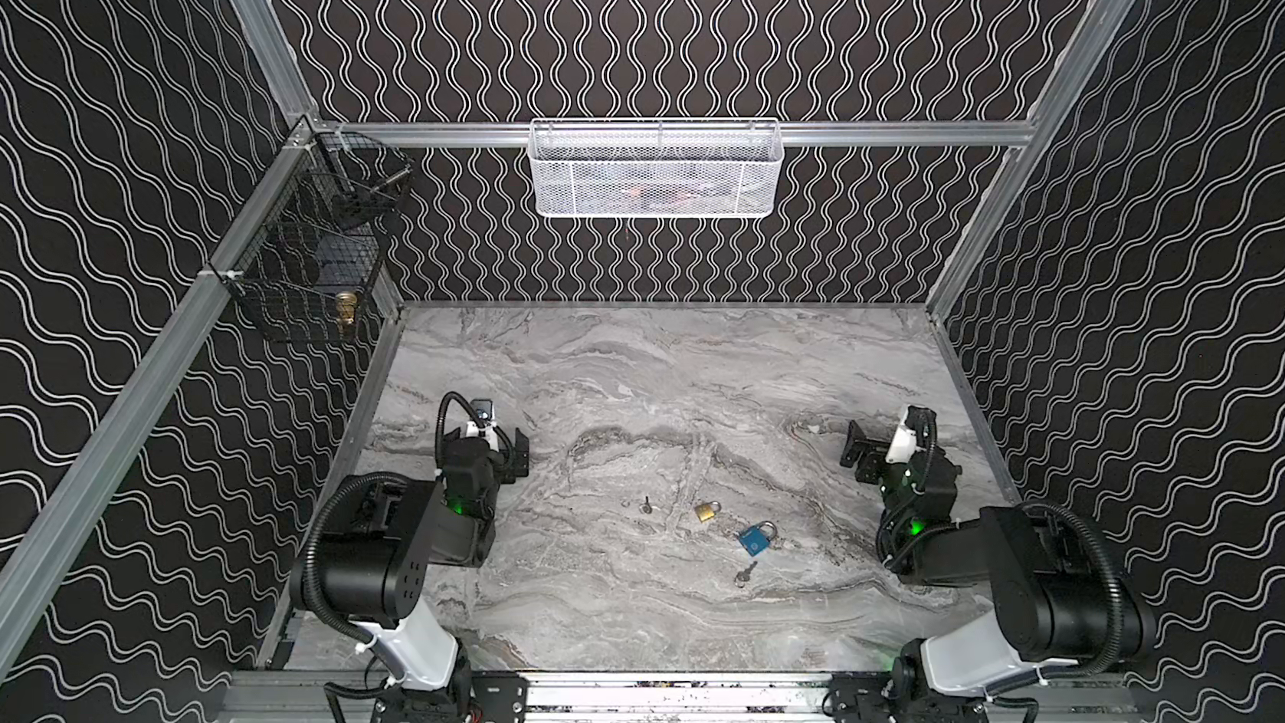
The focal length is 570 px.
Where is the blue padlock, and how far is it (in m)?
(758, 539), 0.899 m
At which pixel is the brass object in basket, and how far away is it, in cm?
(345, 300), 82.2 cm
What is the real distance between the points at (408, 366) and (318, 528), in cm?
69.8
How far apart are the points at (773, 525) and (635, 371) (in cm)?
38.4
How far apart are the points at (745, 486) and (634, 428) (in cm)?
22.0
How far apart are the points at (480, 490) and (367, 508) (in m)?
0.222
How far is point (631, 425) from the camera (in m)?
1.040
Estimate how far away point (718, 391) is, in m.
1.084
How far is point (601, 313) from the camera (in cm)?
121.9
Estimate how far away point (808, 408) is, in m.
1.064
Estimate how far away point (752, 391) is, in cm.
108.9
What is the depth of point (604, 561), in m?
0.885
